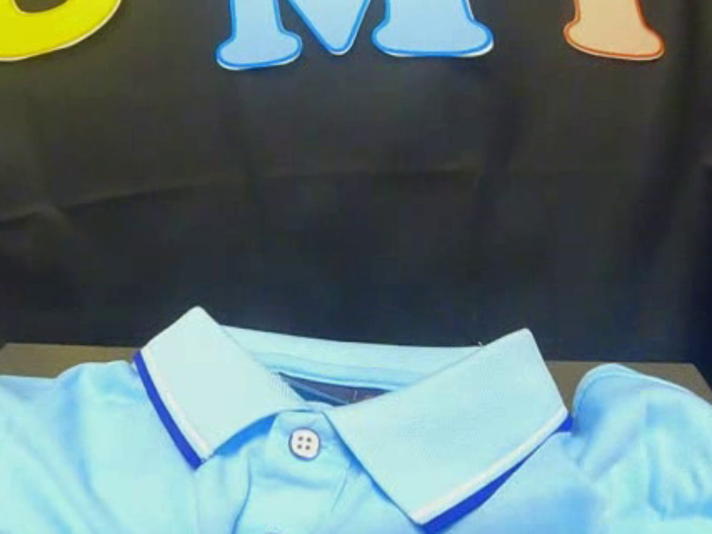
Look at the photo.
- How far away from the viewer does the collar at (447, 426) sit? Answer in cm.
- 18 cm.
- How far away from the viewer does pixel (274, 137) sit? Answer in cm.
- 74 cm.
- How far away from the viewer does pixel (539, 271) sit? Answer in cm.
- 82 cm.
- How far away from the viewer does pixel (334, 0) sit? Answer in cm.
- 67 cm.
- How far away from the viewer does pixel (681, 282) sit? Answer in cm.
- 79 cm.
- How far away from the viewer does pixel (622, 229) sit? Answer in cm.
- 78 cm.
